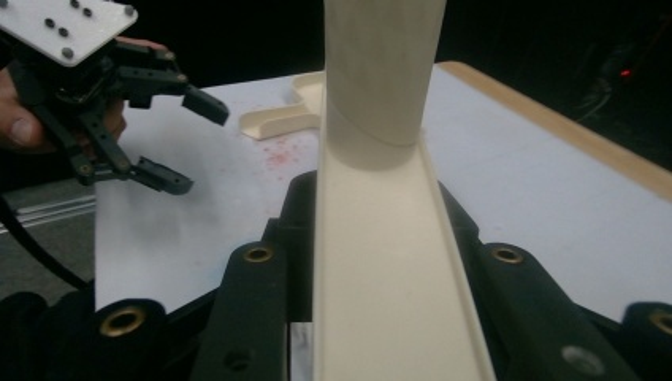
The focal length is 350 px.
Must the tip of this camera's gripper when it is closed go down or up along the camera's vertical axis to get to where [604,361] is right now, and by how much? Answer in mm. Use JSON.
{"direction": "down", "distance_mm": 18}

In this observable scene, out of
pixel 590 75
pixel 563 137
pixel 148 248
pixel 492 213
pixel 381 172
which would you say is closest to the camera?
pixel 381 172

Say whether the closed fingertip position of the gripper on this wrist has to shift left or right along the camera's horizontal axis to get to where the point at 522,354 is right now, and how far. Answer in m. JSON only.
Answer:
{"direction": "right", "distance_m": 0.020}

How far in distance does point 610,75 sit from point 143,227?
1.984 m

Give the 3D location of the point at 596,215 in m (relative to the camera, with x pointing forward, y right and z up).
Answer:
(0.320, 0.245, -0.023)

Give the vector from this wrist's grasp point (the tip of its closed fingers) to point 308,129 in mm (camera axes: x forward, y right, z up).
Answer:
(287, -40, 77)

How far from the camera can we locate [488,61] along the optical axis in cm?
126.9

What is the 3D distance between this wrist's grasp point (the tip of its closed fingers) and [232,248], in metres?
0.182

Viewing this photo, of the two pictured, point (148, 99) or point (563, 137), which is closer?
point (148, 99)

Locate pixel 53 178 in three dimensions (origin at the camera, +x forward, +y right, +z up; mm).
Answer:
(1337, -1105, 46)

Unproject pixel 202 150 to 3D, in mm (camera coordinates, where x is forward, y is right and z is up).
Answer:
(359, -139, 42)

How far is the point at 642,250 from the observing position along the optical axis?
0.291 m

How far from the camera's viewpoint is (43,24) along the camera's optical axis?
19.5 cm

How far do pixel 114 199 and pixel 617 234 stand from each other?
0.444 m

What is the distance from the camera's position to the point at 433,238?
7.7 centimetres

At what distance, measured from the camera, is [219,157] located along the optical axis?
351 millimetres

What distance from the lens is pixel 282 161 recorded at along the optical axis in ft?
1.159

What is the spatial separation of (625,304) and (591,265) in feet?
0.110

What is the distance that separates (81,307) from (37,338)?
0.035 metres

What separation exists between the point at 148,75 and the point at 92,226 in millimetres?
1171

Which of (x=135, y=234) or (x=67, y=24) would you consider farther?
(x=135, y=234)

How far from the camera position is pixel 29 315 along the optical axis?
284 millimetres

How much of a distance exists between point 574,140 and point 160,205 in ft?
1.614

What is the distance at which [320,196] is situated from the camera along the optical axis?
8.5 centimetres

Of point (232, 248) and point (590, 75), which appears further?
point (590, 75)

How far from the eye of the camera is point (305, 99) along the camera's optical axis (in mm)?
411

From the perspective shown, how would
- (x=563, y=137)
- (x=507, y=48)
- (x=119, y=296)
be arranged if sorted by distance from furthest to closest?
(x=507, y=48) → (x=563, y=137) → (x=119, y=296)
